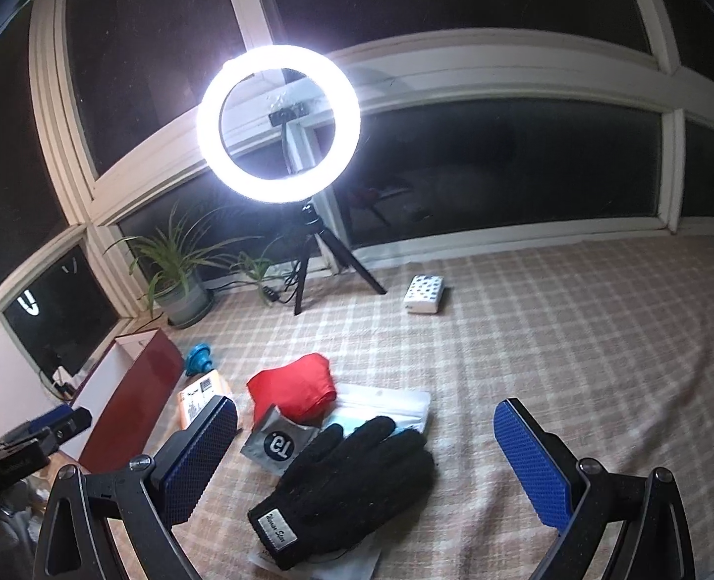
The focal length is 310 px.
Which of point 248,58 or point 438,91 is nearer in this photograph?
point 248,58

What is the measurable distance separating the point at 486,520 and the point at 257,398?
309 millimetres

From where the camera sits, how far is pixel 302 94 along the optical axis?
0.46 metres

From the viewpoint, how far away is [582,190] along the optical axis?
0.53m

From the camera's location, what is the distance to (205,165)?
57.9 centimetres

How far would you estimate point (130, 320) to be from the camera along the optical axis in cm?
82.0

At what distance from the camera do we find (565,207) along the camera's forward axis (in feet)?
1.85

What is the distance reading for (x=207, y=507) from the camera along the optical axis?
0.28 metres

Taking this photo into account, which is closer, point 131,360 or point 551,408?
point 551,408

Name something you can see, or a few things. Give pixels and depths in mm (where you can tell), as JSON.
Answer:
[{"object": "clear bag", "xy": [388, 405]}, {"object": "black glove", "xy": [348, 482], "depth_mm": 243}]

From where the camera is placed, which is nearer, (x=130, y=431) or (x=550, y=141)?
(x=130, y=431)

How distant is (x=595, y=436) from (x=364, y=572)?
10.89 inches

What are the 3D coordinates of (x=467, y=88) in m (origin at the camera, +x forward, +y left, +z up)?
(0.434, -0.192, 0.363)

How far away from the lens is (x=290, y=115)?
460 millimetres

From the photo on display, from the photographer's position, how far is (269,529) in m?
0.21

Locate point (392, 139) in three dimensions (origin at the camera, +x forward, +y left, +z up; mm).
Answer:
(554, -68, 299)

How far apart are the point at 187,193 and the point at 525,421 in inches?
31.66

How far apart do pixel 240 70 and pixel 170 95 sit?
32.1 centimetres
